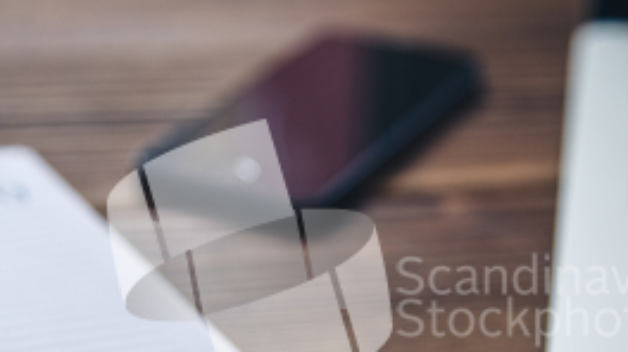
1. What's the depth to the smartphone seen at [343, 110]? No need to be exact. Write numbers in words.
fifty-three centimetres
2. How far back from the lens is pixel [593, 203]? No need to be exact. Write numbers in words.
forty-seven centimetres
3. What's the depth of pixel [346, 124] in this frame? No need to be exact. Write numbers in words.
fifty-three centimetres
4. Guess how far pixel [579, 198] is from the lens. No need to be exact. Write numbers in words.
forty-seven centimetres
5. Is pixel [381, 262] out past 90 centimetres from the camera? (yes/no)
no
